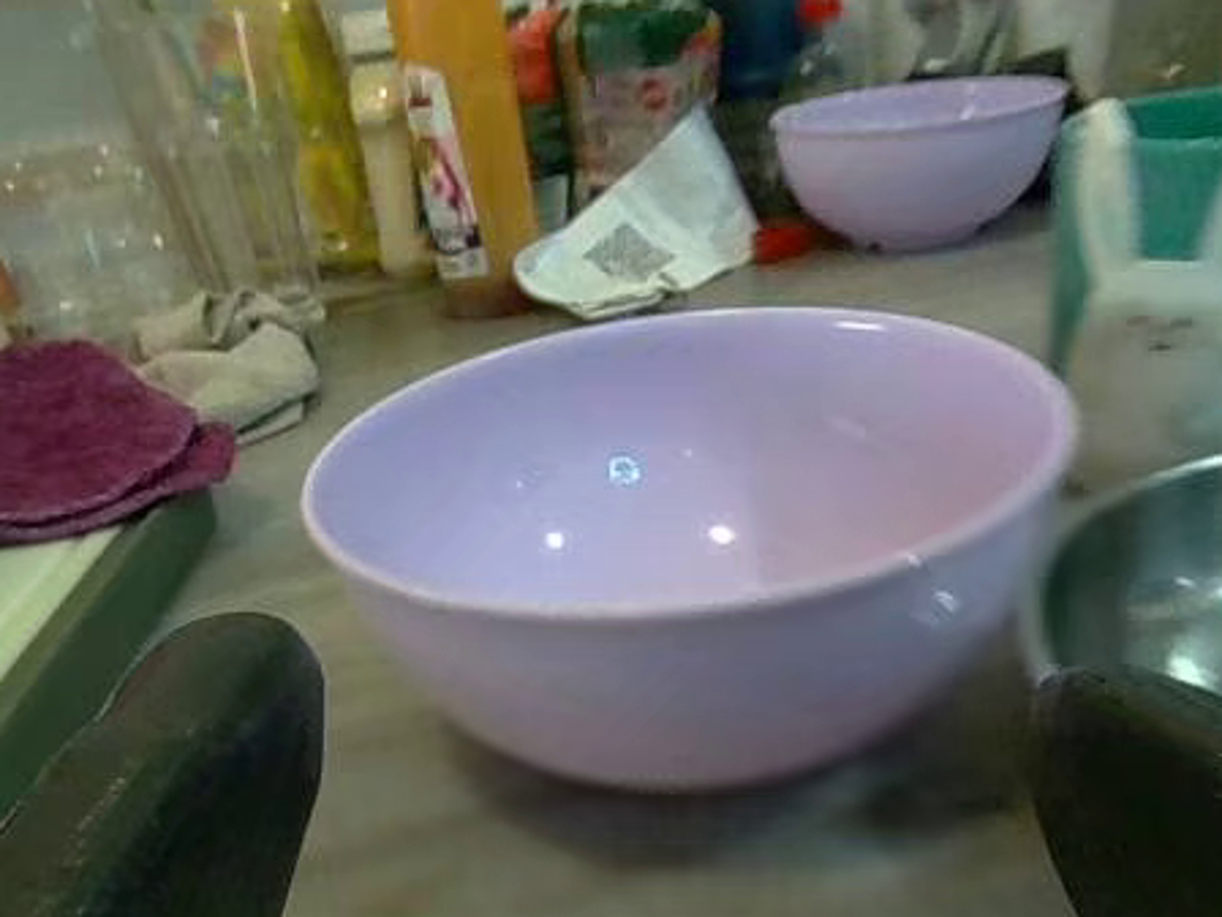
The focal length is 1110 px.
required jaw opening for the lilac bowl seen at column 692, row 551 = 0.112 meters
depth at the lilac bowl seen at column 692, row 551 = 0.268 meters
